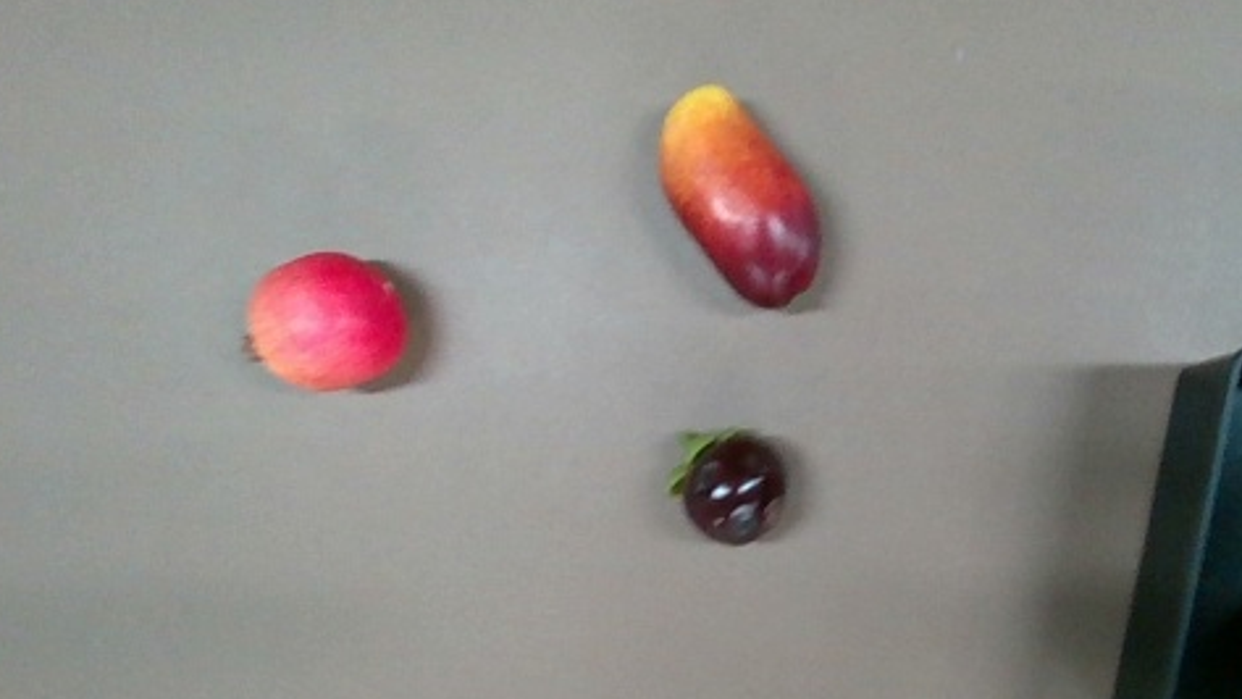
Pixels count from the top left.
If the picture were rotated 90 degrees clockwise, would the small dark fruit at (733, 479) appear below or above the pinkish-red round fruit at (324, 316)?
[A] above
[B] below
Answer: B
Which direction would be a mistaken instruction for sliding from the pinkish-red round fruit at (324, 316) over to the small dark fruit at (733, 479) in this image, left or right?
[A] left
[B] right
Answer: A
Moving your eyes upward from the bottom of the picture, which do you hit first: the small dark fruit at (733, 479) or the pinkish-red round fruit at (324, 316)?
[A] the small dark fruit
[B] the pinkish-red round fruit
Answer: A
